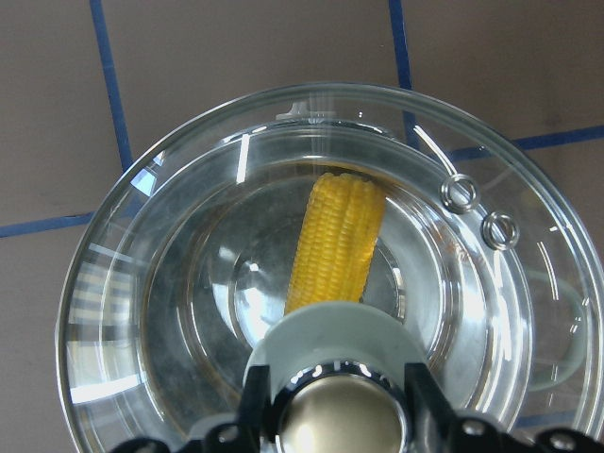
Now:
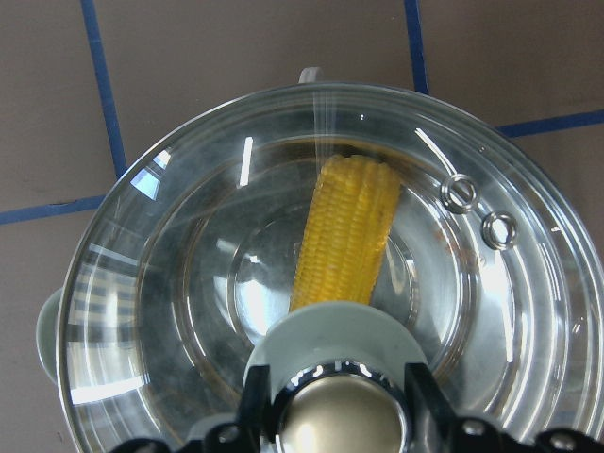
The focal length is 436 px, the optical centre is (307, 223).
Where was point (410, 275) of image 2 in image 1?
[396, 283]
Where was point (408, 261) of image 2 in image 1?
[394, 270]
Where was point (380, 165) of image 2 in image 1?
[366, 183]
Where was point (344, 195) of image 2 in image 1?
[333, 210]
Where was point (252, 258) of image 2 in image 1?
[251, 266]
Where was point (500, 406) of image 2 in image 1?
[473, 405]
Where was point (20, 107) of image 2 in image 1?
[39, 126]
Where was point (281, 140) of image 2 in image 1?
[275, 161]
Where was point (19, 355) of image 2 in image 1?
[34, 357]
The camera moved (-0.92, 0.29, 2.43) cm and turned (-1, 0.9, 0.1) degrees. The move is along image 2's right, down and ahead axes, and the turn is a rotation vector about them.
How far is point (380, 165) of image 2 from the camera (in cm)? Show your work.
Match in image 1: (366, 183)
Lens distortion: small
With the camera's turn undone = (366, 183) rotated by (1, -0.9, -0.1) degrees = (359, 175)
Disparity in x = 359 − 380 = -21 px
Pixels from centre = 359 − 307 = 52 px
Depth = (focal length × move right − pixels from centre × move ahead) / disparity = (436 × (-0.92) − 52 × 2.43) / (-21) = (-401.12 − 126.36) / (-21) = -527.48 / (-21) = 25.1 cm
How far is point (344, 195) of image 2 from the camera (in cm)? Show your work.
Match in image 1: (333, 210)
Lens distortion: small
With the camera's turn undone = (333, 210) rotated by (1, -0.9, -0.1) degrees = (326, 202)
Disparity in x = 326 − 344 = -18 px
Pixels from centre = 326 − 307 = 19 px
Depth = (focal length × move right − pixels from centre × move ahead) / disparity = (436 × (-0.92) − 19 × 2.43) / (-18) = (-401.12 − 46.17) / (-18) = -447.29 / (-18) = 24.8 cm
